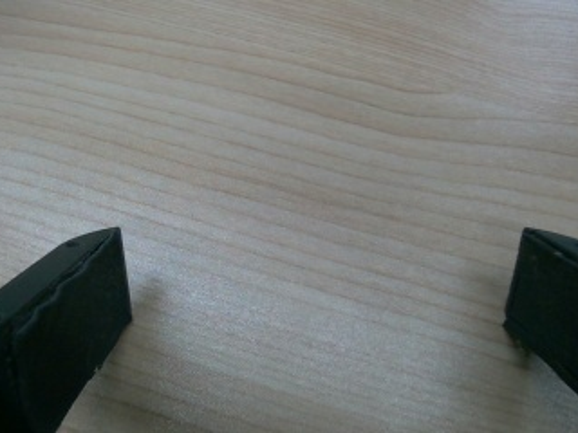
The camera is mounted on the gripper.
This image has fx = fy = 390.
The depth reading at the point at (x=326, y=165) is 11.5cm.
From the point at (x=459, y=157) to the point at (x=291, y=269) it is 6.1cm.
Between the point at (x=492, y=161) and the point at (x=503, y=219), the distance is 1.9cm.
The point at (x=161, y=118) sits 12.2cm from the camera.
